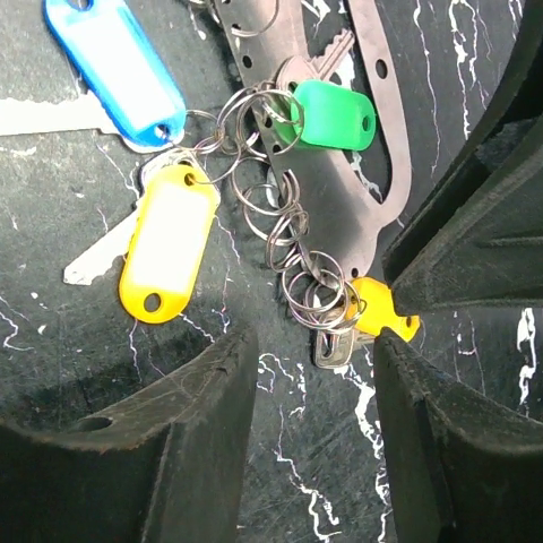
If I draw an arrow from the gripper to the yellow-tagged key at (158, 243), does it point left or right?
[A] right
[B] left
[B] left
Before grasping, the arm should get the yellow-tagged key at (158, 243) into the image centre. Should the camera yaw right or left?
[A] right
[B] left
[B] left
